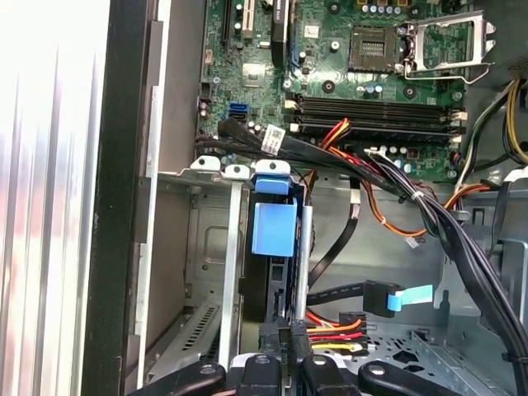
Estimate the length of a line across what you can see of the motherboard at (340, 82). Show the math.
True span: about 24.4 cm
Endpoints: (201, 73), (463, 91)
Span in the image = sqrt((463 - 201)^2 + (91 - 73)^2) = 263 px
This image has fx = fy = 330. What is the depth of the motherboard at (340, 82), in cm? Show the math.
Distance from the camera = focal length * true span / span in the image = 330 * 24.4 / 263 = 30.6 cm
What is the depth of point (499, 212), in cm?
22.6
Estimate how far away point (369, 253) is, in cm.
31.9
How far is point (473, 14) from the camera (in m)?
0.278
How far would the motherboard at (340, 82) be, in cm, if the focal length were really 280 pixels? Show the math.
Distance from the camera = focal length * true span / span in the image = 280 * 24.4 / 263 = 26.0 cm
